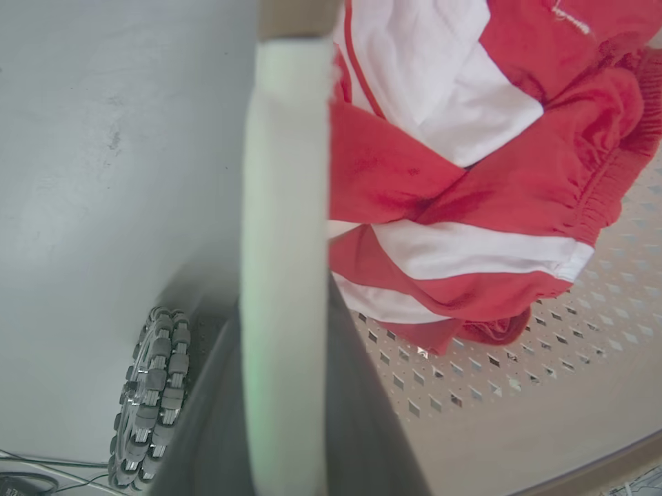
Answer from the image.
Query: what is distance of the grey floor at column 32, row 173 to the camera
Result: 0.35 m
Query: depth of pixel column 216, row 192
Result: 0.44 m
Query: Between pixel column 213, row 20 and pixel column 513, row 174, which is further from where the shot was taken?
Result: pixel column 213, row 20
